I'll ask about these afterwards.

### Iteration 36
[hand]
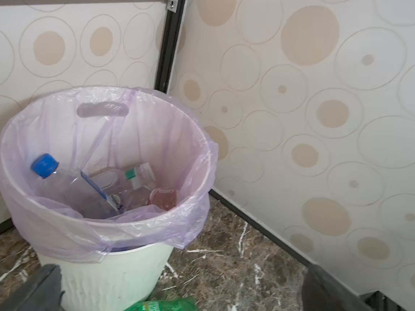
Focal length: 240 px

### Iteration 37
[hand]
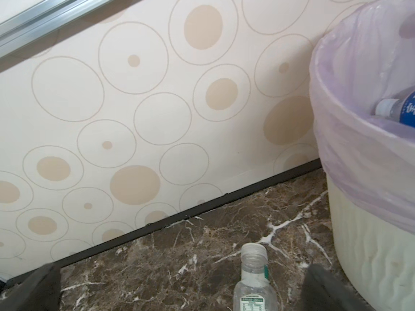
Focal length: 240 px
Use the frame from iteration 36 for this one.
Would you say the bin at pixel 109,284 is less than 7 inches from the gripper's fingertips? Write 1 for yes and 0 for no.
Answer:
0
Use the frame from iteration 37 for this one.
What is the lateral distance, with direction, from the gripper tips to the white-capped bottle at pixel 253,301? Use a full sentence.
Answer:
To be in line with the white-capped bottle at pixel 253,301, the fingertips should slide 3.8 inches to the right.
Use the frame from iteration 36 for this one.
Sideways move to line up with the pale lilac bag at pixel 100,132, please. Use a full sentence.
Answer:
Centering the tool tip on the pale lilac bag at pixel 100,132 calls for a sideways translation of 5.8 inches to the left.
